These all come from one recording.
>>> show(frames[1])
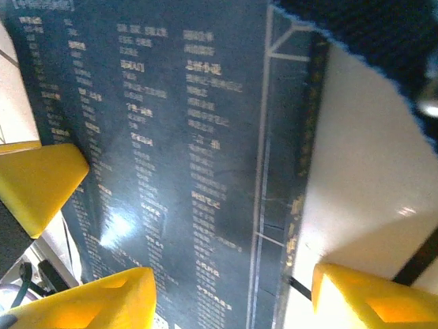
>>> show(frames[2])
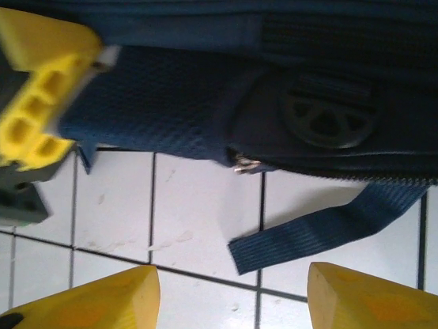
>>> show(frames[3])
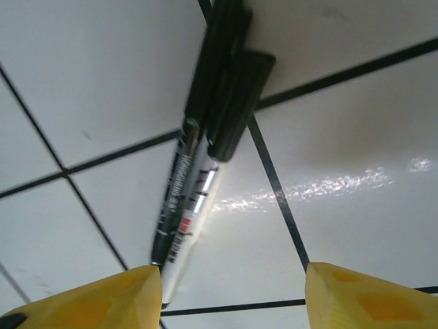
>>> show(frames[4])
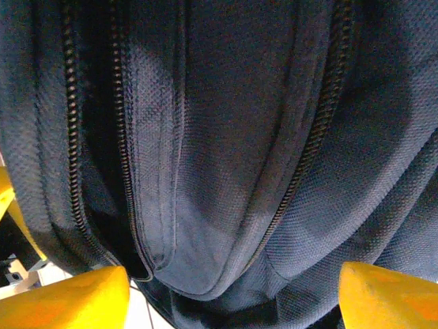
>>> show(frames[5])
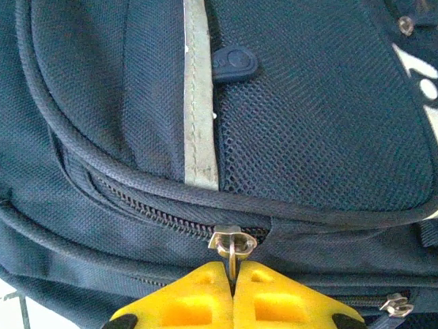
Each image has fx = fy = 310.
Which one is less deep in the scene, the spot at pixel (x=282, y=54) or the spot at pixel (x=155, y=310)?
The spot at pixel (x=155, y=310)
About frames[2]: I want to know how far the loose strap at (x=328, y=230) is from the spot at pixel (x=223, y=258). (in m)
Roughly 0.085 m
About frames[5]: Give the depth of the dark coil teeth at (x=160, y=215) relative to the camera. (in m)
Roughly 0.087 m
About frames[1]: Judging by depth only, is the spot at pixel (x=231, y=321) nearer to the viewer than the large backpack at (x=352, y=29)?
No
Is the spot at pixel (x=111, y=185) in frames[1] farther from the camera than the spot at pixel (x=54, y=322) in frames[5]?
No
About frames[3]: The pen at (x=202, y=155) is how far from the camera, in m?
Roughly 0.122 m
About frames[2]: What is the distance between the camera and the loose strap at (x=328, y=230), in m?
Roughly 0.194 m
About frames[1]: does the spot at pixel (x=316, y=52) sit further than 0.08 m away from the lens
No
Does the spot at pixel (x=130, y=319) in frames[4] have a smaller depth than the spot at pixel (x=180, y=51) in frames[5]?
No
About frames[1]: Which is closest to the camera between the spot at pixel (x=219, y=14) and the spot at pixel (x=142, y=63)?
The spot at pixel (x=219, y=14)
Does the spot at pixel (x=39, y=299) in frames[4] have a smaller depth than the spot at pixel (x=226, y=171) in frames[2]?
Yes
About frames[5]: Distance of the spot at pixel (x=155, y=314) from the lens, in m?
Roughly 0.064 m
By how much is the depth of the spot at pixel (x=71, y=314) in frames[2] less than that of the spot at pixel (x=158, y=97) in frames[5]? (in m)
0.027 m
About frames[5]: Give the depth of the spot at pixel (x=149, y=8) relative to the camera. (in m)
Roughly 0.108 m
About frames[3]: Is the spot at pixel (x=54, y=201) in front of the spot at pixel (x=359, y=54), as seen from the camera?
No
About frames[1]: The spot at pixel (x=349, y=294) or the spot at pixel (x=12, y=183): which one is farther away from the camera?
The spot at pixel (x=12, y=183)
